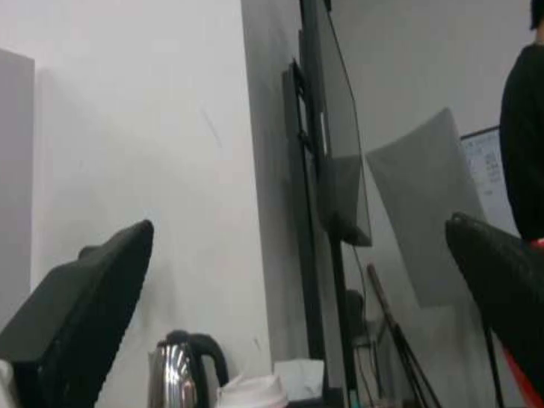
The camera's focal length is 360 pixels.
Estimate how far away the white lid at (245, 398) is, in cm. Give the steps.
Real size ≈ 8.4 cm
Edges: (217, 400), (286, 396)
Size in pixels = √((286 − 217)² + (400 − 396)²) = 69 px
Distance from the camera = focal length × real size ÷ size in pixels = 360 × 8.4 ÷ 69 = 43.8 cm
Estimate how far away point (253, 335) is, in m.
0.947
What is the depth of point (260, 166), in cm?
103.8
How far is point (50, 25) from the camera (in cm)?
137.1
